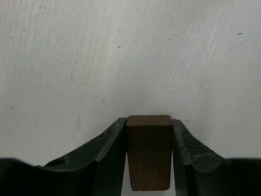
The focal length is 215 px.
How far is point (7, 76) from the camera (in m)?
0.139
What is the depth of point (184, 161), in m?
0.079
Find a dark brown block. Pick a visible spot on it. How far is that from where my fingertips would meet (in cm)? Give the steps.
Where the fingertips would meet: pixel (149, 124), depth ≈ 14.9 cm
Dark brown block: pixel (149, 153), depth ≈ 13.9 cm
Ahead = object depth - fingertip depth = 13.9 - 14.9 = -1.0 cm
Right of the fingertips ≈ 0.0 cm
Down from the fingertips ≈ 1.8 cm
Distance = sqrt(ahead^2 + right^2 + down^2) = sqrt((-1.0)^2 + 0.0^2 + 1.8^2) = 2.1 cm
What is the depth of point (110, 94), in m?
0.149
